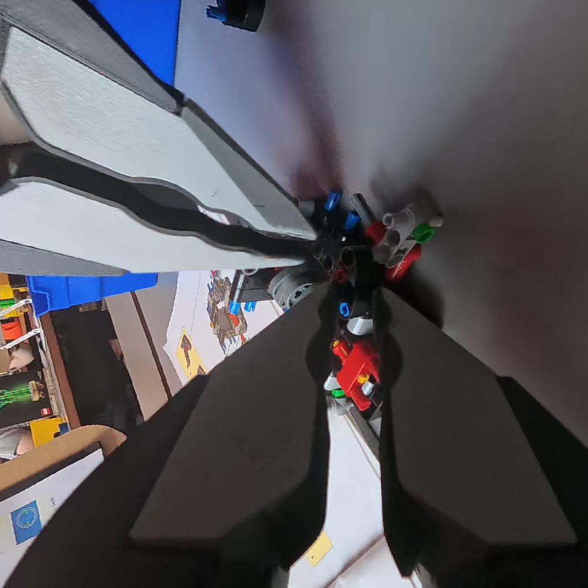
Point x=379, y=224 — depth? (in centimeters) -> About 16 centimeters.
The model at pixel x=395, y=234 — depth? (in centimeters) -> About 15 centimeters.
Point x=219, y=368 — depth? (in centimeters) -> About 10 centimeters.
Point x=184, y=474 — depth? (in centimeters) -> About 7 centimeters.
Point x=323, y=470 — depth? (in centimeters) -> About 7 centimeters.
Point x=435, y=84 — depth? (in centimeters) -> About 14 centimeters.
